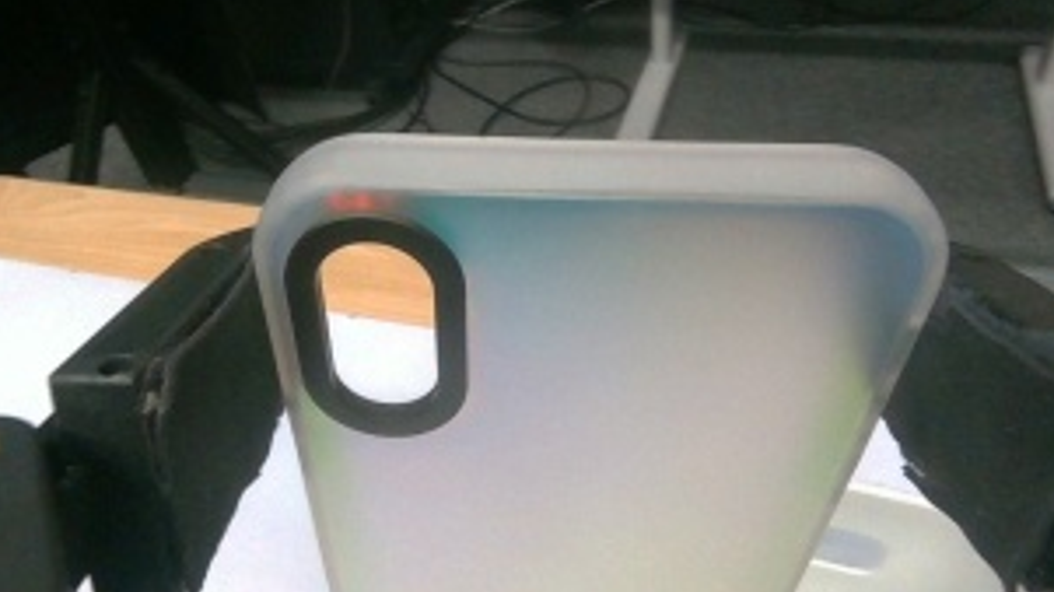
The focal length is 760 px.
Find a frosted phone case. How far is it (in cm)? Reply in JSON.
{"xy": [576, 506], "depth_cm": 8.9}
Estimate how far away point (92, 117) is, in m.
1.427
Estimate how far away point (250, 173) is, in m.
1.606
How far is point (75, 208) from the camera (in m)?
0.551
